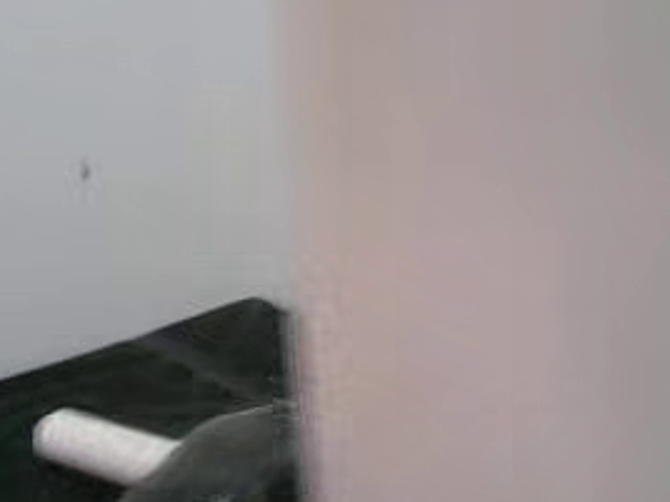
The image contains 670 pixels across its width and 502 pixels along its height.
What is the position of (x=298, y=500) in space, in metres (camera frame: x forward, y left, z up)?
(0.078, 0.003, -0.019)

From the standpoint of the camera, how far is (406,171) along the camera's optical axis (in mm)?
63

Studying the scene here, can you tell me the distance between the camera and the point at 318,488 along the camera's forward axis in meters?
0.076

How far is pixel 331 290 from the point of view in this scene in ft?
0.229

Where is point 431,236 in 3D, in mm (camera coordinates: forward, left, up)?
(63, -6, 1)

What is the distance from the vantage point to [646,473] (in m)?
0.063

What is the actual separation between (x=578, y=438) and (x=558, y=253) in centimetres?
1.2

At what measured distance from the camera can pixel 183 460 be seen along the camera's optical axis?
78 mm

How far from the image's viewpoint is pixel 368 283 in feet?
0.220

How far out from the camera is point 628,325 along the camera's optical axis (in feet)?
0.198

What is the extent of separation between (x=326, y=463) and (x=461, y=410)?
1.4 cm

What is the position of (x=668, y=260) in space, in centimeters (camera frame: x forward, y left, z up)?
(5.9, -2.0, 0.0)

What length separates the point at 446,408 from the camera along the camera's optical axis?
2.57 inches

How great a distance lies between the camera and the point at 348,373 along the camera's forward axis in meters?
0.070

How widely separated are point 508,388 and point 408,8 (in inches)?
0.93
